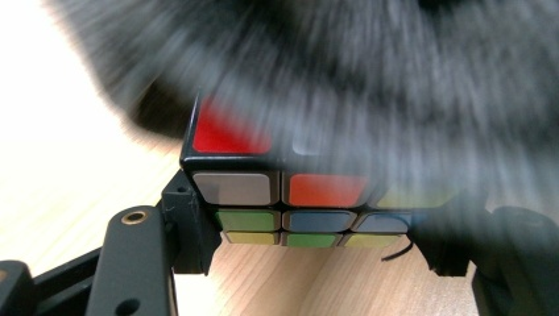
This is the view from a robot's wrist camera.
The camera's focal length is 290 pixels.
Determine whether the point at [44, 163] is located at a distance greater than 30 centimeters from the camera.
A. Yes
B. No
B
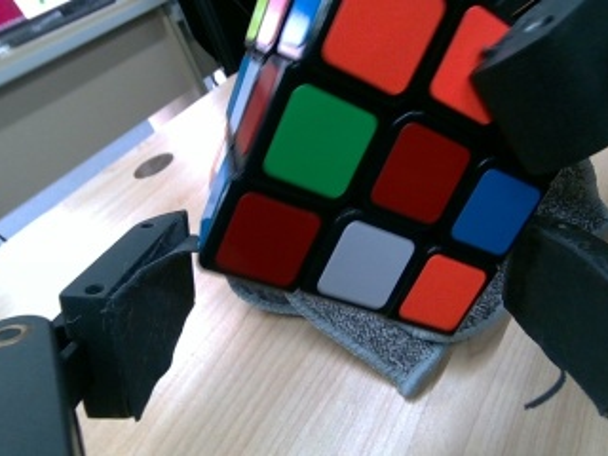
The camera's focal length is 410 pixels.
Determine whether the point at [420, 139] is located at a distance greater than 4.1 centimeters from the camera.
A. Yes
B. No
A
